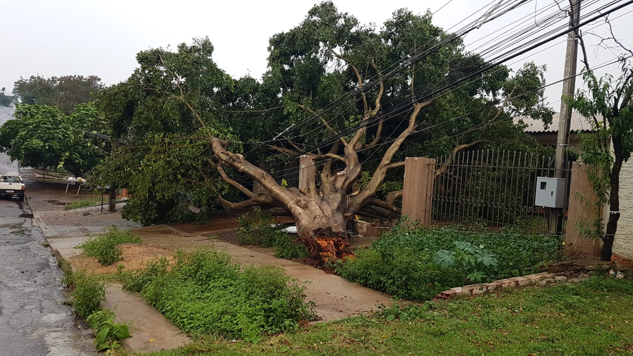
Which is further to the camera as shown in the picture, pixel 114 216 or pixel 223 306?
pixel 114 216

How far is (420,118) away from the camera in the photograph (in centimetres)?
1564

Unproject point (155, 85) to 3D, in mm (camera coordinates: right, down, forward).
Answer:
(-5467, -3149, 15750)

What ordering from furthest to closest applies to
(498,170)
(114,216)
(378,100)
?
(114,216)
(378,100)
(498,170)

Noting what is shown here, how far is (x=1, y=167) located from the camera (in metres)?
42.7

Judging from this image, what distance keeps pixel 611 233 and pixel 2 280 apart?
11.3 m

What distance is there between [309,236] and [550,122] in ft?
31.4

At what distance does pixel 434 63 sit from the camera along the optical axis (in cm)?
1494

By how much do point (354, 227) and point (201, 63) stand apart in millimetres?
7577

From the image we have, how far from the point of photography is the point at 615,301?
20.4 ft

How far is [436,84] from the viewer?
13.3m

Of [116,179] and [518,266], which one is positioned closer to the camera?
[518,266]

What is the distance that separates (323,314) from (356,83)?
36.8 feet

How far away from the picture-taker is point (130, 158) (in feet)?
49.6

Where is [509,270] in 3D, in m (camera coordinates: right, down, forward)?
(3.19, 1.53, 7.69)

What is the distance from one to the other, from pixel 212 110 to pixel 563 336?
14.0m

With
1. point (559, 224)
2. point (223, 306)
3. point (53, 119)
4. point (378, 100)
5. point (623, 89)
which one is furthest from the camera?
point (53, 119)

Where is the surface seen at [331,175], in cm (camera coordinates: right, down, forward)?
(52, -10, 1655)

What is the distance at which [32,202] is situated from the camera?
26.0 m

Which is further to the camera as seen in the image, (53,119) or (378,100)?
(53,119)

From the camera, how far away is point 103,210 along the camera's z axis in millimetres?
23125

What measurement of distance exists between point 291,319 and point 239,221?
7.62 meters

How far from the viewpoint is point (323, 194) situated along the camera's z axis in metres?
12.2
